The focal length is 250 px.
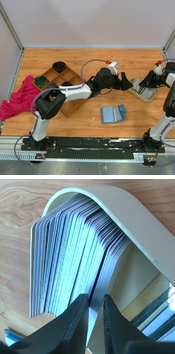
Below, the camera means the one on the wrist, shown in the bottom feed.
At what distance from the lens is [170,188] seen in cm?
15.1

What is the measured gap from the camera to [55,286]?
6.22 inches

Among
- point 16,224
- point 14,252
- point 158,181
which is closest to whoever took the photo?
point 158,181

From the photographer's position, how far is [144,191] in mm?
164

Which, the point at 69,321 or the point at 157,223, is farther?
the point at 157,223

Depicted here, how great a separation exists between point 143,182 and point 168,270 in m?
0.074

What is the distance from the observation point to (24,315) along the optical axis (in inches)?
13.73

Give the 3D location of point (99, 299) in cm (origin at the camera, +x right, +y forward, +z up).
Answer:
(0.7, 14.0, -1.9)

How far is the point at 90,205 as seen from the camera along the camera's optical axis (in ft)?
0.461

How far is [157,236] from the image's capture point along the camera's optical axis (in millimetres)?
131

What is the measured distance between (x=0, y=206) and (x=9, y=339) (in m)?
0.203

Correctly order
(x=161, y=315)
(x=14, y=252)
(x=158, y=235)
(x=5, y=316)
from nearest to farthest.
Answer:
(x=158, y=235)
(x=161, y=315)
(x=14, y=252)
(x=5, y=316)

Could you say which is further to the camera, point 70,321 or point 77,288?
point 77,288

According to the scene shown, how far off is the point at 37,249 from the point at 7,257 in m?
0.195

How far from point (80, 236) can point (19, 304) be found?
0.802 ft

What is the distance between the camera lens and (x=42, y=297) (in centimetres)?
16.6

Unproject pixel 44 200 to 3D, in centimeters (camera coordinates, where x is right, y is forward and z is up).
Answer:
(-4.1, 24.2, 6.4)

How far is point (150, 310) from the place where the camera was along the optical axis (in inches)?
7.21

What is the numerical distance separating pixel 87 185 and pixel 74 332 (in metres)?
0.141

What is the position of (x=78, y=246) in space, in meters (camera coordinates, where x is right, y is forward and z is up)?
(-0.005, 0.138, 0.011)

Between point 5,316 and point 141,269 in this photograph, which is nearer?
point 141,269

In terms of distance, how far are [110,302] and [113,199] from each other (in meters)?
0.057

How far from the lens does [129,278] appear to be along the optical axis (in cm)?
18.5
